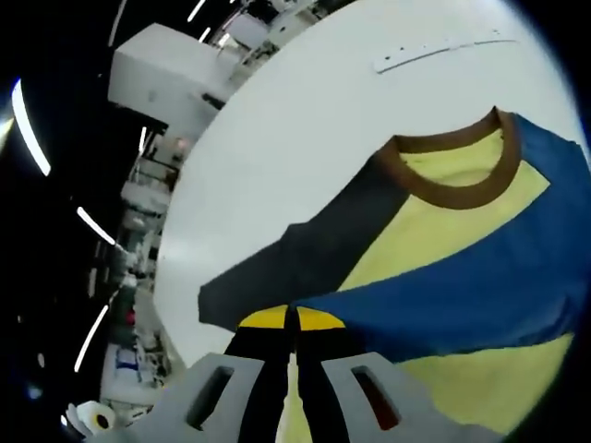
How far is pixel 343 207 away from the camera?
18.6 cm

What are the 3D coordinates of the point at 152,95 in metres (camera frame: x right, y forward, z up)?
(-1.989, 1.823, 1.814)

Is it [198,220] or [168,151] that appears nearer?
[198,220]

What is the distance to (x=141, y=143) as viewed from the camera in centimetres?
393.4

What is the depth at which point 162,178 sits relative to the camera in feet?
15.214

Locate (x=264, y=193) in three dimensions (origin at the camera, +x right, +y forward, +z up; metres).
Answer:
(-0.044, 0.308, 0.046)

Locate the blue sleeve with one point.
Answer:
(480, 277)

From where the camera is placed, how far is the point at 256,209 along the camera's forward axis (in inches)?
12.30

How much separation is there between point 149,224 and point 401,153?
597.5 centimetres

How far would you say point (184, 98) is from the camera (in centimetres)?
198.0

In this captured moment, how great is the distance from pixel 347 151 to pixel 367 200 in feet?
0.237

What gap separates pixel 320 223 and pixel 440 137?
0.149 metres

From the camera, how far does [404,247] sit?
13.2 cm

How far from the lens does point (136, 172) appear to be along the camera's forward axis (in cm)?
410.6

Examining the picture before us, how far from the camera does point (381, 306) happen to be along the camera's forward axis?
0.319 feet

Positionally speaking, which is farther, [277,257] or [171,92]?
[171,92]

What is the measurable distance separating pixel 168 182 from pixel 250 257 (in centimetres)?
578.1

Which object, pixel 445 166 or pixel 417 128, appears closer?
pixel 445 166
